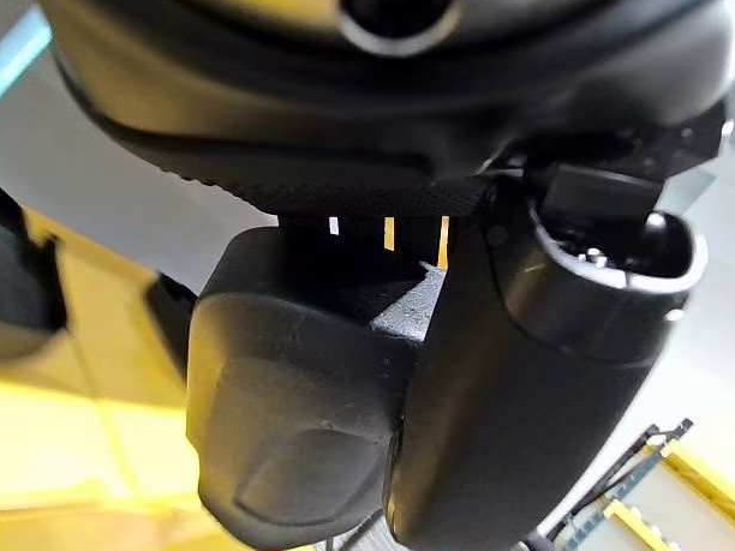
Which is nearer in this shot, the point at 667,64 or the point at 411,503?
the point at 667,64

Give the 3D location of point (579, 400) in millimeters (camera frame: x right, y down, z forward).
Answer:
(36, 21, 58)

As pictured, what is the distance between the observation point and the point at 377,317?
0.090 meters

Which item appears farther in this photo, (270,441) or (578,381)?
(270,441)

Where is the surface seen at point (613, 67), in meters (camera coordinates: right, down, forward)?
(0.027, -0.023, 0.040)

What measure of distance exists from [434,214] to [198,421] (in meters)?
0.092

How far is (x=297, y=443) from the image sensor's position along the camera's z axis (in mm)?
103

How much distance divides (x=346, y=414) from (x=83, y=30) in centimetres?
8.5

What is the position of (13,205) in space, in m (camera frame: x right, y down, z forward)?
(-0.368, -0.072, 0.406)

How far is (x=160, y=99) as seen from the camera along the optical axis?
5.1 cm

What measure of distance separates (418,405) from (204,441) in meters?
0.076

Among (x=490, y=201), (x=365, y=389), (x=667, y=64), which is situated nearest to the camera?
(x=667, y=64)

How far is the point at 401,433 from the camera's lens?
89 mm

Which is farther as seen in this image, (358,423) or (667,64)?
(358,423)

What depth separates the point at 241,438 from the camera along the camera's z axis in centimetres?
10.7

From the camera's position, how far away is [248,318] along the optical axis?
9.1 cm

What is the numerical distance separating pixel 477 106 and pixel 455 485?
70 millimetres

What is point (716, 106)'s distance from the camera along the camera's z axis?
4.6 centimetres

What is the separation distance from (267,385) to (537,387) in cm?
6.6

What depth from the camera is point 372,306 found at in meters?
0.093

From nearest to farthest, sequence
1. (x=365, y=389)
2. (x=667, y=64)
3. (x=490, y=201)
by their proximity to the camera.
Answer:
1. (x=667, y=64)
2. (x=490, y=201)
3. (x=365, y=389)

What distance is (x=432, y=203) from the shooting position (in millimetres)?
90

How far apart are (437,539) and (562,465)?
3.6 cm
